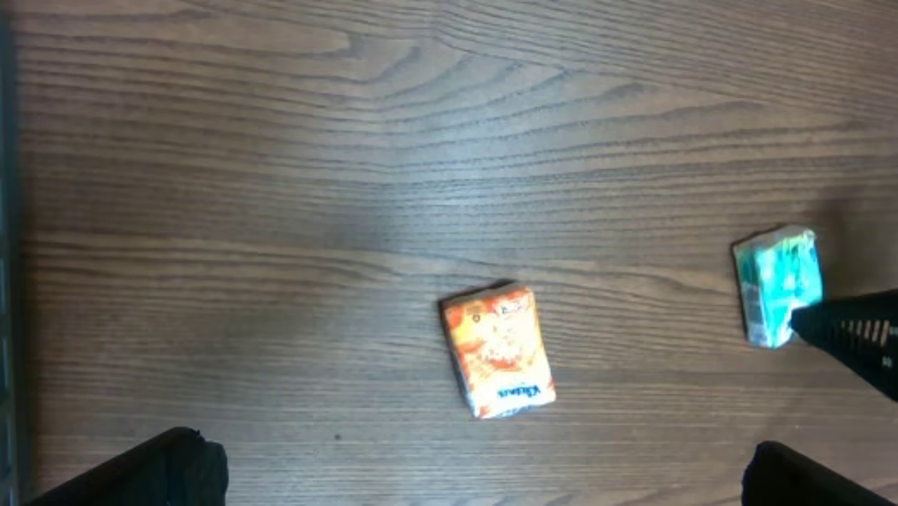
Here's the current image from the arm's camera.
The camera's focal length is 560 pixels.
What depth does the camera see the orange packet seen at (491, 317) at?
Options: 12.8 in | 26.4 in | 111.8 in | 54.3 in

12.8 in

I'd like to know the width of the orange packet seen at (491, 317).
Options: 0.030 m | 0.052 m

0.052 m

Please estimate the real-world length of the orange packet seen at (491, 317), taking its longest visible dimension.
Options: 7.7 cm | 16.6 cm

7.7 cm

